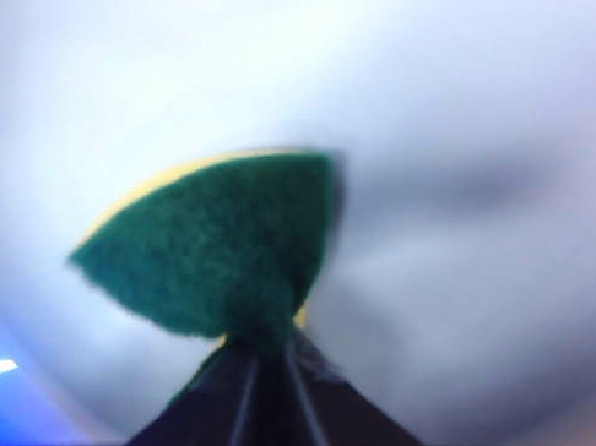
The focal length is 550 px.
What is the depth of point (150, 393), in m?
0.208
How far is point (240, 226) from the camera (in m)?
0.139
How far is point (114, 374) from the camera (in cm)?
20.6
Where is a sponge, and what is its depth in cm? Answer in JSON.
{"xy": [213, 254], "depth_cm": 13.5}
